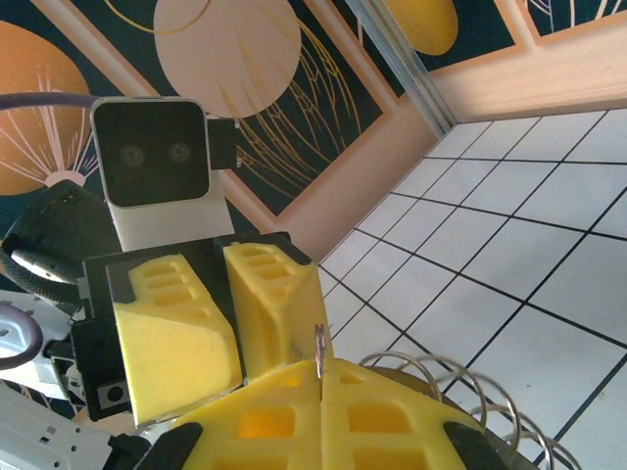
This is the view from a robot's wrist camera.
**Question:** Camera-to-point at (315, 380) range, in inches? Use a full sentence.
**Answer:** In camera coordinates, the point at (315, 380) has a depth of 3.1 inches.

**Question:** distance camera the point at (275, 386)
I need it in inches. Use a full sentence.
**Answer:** Relative to the camera, the point at (275, 386) sits at a depth of 3.0 inches.

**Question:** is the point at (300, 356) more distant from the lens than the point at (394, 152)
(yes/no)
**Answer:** no

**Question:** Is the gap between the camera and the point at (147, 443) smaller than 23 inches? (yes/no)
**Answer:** yes

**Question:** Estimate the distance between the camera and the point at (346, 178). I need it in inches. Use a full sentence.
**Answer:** The camera sees the point at (346, 178) at a depth of 31.1 inches.

